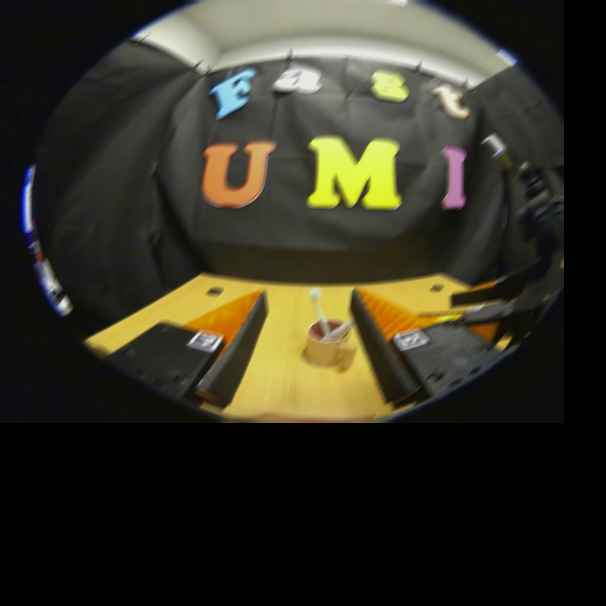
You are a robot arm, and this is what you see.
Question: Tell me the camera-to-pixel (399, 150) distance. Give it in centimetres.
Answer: 59.4 cm

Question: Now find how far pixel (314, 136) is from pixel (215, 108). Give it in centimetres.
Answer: 50.5 cm

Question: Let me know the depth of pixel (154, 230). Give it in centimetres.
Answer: 61.9 cm

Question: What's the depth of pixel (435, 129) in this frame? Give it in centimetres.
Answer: 54.2 cm

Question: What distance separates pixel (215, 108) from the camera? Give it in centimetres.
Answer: 73.0 cm

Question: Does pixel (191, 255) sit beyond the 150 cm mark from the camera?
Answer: no

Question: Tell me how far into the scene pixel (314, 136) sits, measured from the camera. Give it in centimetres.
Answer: 66.4 cm

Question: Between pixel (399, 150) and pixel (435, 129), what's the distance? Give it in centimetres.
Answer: 25.5 cm

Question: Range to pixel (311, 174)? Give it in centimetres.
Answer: 66.3 cm

